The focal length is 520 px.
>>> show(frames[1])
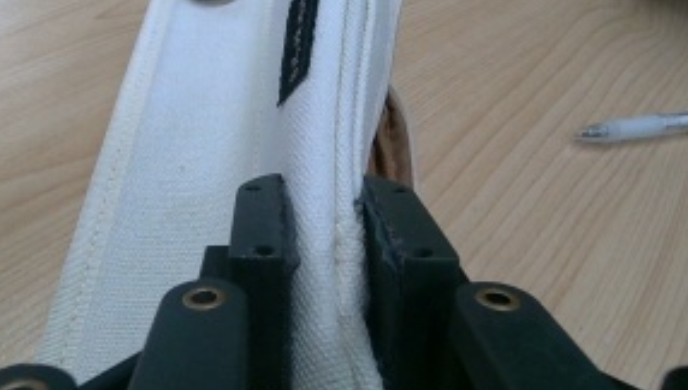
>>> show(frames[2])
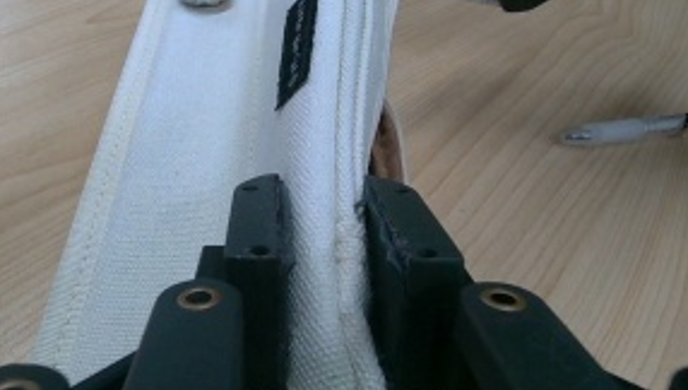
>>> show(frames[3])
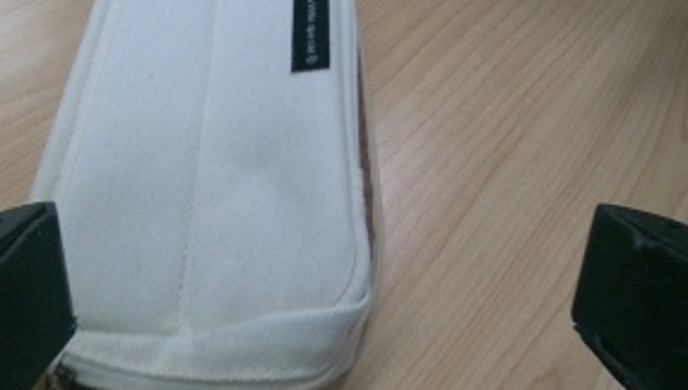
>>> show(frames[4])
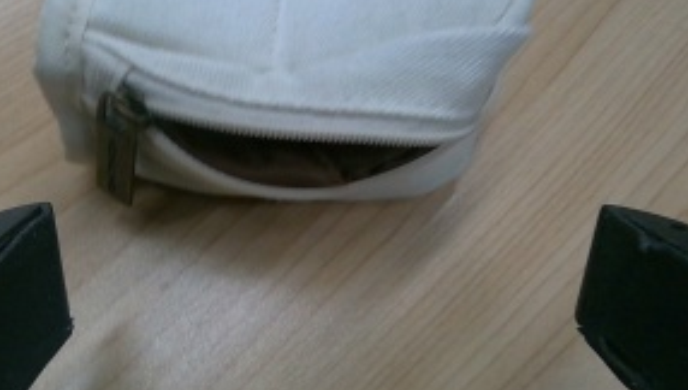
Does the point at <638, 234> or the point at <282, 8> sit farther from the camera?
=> the point at <282, 8>
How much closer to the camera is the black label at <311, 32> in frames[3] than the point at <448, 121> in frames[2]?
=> 9.2 centimetres
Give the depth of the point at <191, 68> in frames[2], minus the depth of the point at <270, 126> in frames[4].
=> 12.2 centimetres
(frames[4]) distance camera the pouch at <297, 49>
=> approx. 10.3 centimetres
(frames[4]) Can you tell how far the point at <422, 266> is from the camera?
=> approx. 12.9 centimetres
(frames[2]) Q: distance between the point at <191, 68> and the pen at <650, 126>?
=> approx. 24.5 centimetres
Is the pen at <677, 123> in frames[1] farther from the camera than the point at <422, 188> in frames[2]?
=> yep
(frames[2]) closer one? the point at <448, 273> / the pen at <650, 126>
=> the point at <448, 273>
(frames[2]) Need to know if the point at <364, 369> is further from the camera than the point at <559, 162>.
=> nope
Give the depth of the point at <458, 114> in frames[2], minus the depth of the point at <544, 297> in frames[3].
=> 7.9 centimetres
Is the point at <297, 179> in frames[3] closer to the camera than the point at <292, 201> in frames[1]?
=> nope
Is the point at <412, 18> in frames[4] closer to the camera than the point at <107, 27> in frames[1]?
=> yep
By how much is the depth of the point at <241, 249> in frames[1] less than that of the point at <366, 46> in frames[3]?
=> 17.6 centimetres
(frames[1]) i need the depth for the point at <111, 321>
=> approx. 15.2 centimetres
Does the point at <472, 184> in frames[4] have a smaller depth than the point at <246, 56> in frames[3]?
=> yep
